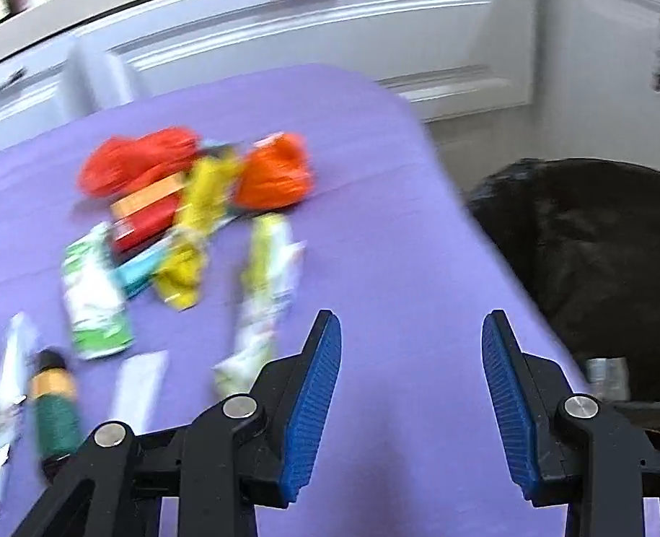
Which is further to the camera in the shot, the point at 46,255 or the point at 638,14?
the point at 638,14

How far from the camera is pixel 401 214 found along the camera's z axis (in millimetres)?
235

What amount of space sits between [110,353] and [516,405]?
0.18m

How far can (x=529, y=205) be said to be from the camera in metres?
0.38

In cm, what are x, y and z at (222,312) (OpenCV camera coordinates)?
(-5.2, 2.2, 21.0)

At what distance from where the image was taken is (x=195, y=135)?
295mm

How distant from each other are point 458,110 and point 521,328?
681 millimetres

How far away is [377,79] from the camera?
68.8 centimetres

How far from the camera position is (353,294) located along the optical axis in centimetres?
20.2

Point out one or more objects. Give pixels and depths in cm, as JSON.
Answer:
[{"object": "green-and-white pouch", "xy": [94, 297], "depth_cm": 20.1}, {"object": "orange bag", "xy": [138, 156], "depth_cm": 28.4}, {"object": "crumpled orange wrapper", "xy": [275, 174], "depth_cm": 24.0}, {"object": "yellow wrapper", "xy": [195, 239], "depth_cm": 22.6}, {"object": "bin", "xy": [643, 253], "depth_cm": 36.1}, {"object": "pale green-and-white sachet", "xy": [264, 304], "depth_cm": 18.8}]

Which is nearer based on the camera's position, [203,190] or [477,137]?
[203,190]

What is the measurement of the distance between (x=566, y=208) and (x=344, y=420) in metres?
0.34

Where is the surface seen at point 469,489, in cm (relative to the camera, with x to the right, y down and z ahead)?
(4.2, 7.4, 12.7)

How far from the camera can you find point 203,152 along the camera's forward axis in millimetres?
305

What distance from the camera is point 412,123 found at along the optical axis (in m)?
0.32

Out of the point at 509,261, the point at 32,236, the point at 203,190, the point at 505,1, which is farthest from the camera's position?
the point at 505,1

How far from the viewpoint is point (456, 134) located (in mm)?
836

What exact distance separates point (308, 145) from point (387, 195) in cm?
9.4
